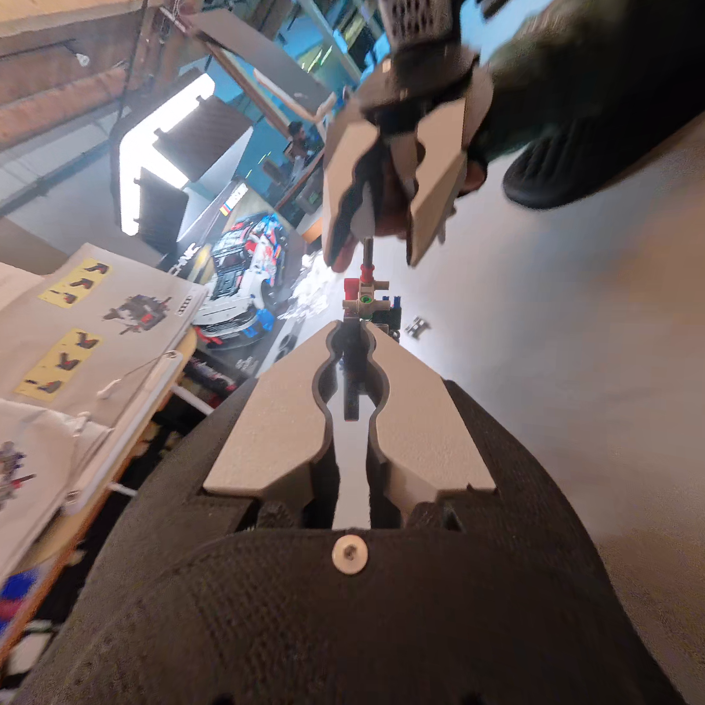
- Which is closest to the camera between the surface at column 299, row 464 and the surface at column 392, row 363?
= surface at column 299, row 464
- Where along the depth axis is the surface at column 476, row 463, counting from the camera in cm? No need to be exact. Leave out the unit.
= 7
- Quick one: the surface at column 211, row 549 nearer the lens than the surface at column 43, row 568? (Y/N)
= Y
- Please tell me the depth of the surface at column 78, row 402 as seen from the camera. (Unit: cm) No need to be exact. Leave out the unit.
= 36
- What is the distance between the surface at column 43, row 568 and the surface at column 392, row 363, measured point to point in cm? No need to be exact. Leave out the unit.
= 183
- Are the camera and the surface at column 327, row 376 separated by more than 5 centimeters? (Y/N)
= Y
